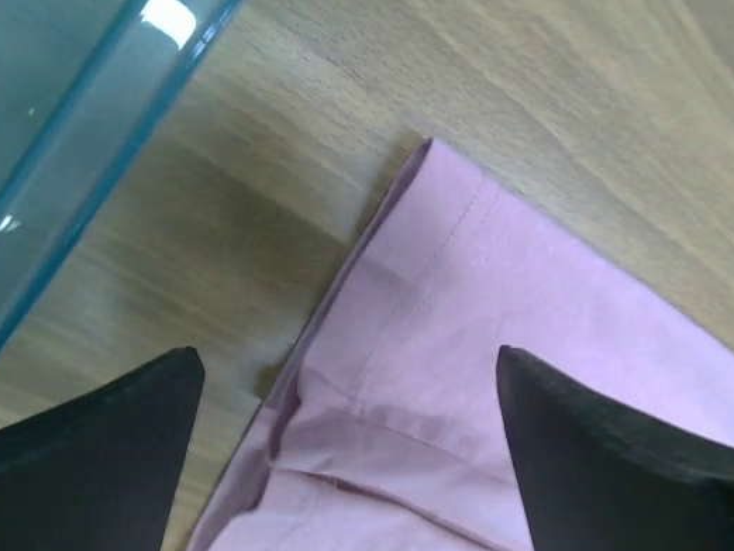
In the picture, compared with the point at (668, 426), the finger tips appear higher.
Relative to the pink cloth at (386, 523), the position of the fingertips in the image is higher.
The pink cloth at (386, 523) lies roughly 9.2 cm from the fingertips.
